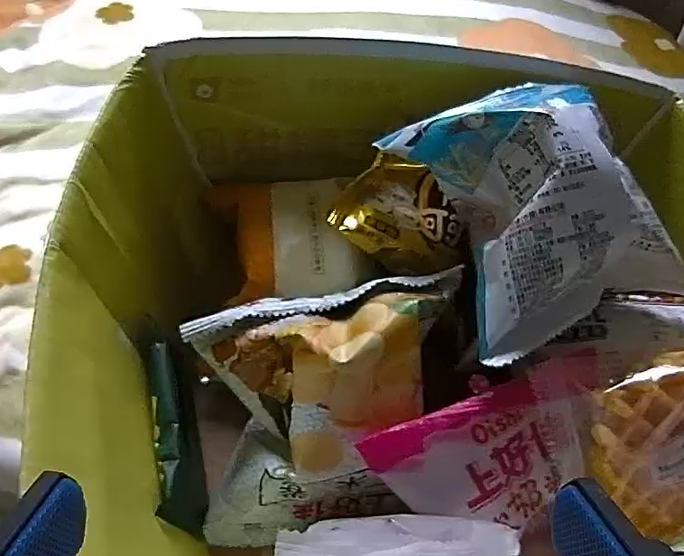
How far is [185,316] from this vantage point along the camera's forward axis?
0.298 m

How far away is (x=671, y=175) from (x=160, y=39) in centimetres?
83.0

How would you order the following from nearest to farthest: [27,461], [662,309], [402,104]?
[27,461], [662,309], [402,104]

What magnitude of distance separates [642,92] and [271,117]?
8.64 inches

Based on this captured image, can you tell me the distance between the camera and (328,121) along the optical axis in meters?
0.297

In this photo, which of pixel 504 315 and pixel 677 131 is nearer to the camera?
pixel 504 315

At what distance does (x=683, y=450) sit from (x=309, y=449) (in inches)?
5.96

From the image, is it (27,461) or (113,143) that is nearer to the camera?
(27,461)

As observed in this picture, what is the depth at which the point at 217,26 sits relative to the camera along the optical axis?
2.916 feet

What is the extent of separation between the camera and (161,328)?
26.7 centimetres

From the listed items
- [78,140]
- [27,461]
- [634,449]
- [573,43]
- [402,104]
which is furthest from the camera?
[573,43]

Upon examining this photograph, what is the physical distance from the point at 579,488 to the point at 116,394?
173mm

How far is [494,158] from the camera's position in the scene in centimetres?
22.1

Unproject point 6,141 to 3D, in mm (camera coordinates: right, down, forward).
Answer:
(-482, -210, 687)

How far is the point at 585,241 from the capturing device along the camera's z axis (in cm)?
19.8

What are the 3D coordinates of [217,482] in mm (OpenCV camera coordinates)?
(-56, 92, 235)

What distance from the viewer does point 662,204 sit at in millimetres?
297

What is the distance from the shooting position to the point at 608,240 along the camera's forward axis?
0.651 feet

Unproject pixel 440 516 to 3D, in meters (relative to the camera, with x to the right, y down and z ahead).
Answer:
(0.036, 0.084, 0.183)

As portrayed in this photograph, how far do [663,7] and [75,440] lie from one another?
5.286 ft

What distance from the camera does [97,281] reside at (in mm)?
210

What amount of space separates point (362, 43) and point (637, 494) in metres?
0.244

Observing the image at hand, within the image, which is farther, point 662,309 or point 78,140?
point 78,140
